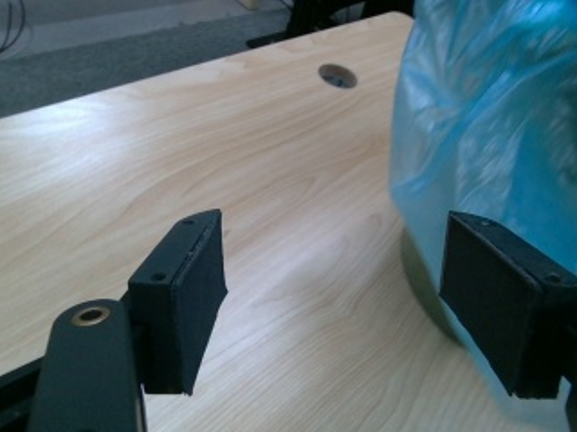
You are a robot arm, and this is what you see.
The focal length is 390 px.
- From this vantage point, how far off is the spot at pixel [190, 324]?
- Looks like 3.0 in.
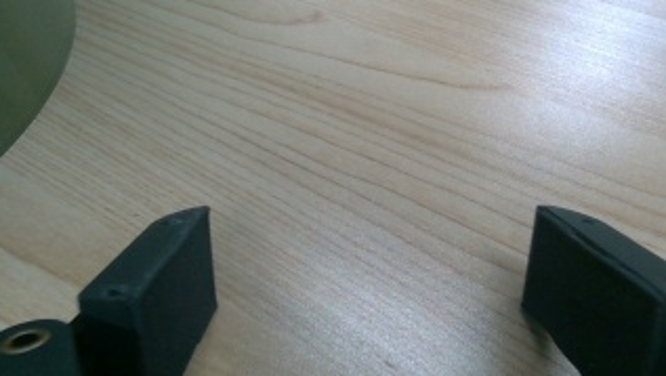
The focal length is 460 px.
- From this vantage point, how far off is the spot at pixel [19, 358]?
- Looks like 2.2 in.
